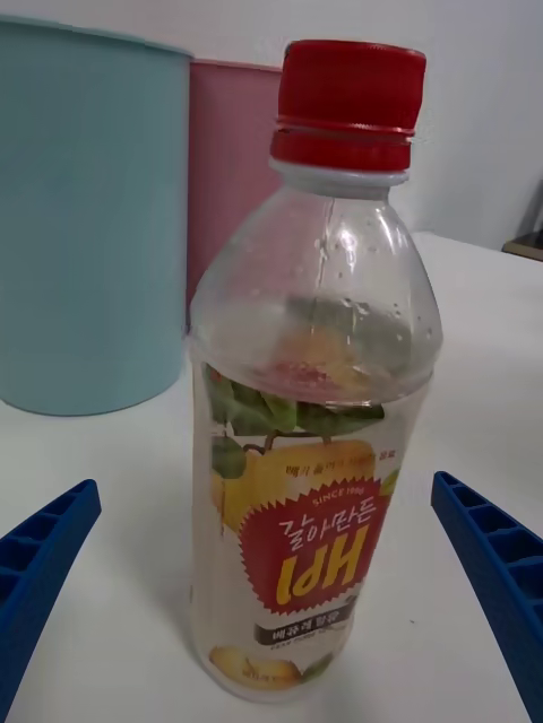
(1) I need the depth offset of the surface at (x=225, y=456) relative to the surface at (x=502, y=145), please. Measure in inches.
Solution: -37.1 inches.
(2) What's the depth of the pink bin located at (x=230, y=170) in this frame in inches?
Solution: 13.3 inches.
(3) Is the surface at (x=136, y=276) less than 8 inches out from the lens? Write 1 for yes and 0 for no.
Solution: 0
